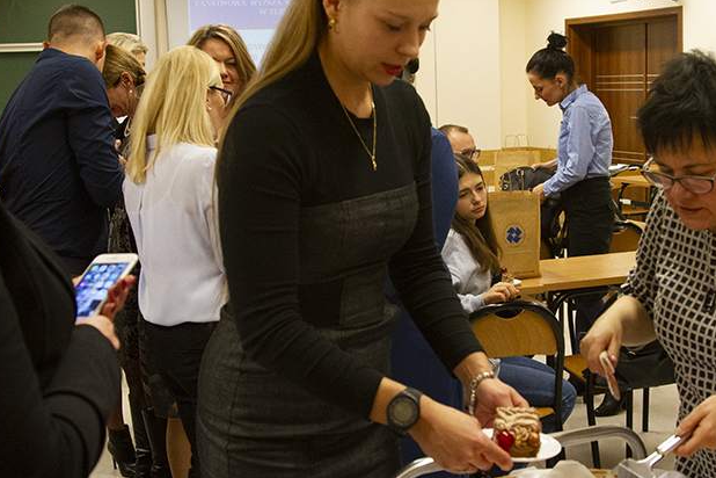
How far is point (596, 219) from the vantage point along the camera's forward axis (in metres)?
5.33

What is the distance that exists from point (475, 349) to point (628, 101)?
8845 millimetres

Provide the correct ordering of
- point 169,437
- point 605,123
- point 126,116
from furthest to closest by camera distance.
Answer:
point 605,123 → point 126,116 → point 169,437

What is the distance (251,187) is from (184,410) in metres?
1.46

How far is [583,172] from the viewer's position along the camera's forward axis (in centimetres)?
521

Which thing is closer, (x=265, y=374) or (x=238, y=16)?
(x=265, y=374)

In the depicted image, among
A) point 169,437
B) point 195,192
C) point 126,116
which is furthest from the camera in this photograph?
point 126,116

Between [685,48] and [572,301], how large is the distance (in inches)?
210

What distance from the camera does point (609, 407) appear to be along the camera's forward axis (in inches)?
162

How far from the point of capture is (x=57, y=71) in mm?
3200

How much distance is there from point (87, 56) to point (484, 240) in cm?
180

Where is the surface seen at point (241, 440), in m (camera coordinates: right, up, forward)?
(-0.20, -0.34, 1.47)

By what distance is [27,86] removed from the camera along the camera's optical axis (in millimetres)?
3254

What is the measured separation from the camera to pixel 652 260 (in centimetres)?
171

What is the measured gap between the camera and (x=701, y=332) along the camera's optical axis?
1.52 m

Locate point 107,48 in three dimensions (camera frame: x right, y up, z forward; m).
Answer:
(-1.14, 0.87, 3.97)

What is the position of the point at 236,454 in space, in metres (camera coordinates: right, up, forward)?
(-0.21, -0.37, 1.48)

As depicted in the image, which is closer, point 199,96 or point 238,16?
point 199,96

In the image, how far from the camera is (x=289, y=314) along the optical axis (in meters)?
1.31

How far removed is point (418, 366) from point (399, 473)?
0.96 meters

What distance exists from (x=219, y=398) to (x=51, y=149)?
6.64ft

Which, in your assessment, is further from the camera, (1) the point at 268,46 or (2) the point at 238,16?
(2) the point at 238,16

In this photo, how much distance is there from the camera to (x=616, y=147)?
32.6 feet
